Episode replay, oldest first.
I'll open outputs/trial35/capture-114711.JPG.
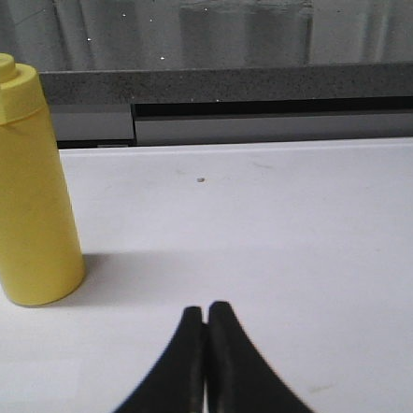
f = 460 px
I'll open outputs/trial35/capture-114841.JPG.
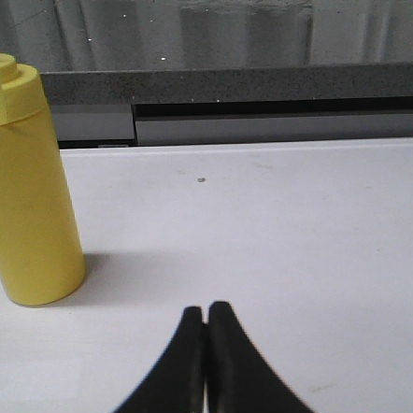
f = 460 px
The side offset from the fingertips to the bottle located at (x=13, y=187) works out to 12 cm to the left.
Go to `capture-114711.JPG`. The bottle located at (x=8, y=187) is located 22 cm from the end effector's fingertips.
